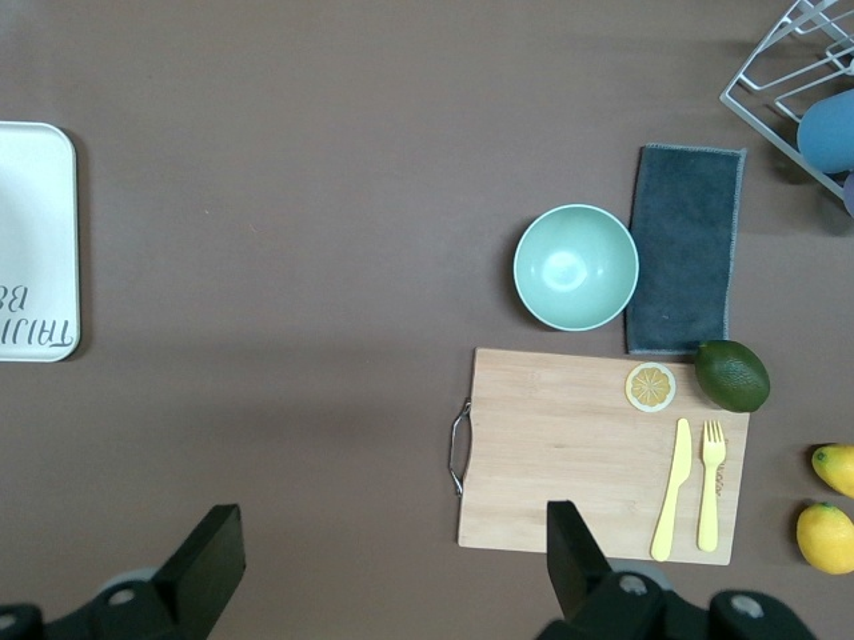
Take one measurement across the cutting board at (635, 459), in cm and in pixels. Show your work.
True size ≈ 32.0 cm
Edge pixels: (471, 447), (741, 467)
Size in pixels = √((741 − 471)² + (467 − 447)²) = 271 px
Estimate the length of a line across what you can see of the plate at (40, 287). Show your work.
True size ≈ 26.5 cm
Edge pixels: (40, 123), (40, 360)
Size in pixels = 360 − 123 = 237 px
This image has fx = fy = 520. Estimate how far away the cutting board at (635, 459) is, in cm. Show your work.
Distance = focal length × true size / size in pixels = 520 × 32.0 / 271 = 61.4 cm
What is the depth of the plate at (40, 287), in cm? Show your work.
Distance = focal length × true size / size in pixels = 520 × 26.5 / 237 = 58.1 cm
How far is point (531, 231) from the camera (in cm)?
55.1
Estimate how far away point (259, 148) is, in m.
0.574
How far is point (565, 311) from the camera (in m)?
0.570
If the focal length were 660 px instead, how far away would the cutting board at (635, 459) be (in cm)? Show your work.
Distance = focal length × true size / size in pixels = 660 × 32.0 / 271 = 77.9 cm
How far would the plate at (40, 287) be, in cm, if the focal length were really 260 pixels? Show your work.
Distance = focal length × true size / size in pixels = 260 × 26.5 / 237 = 29.1 cm
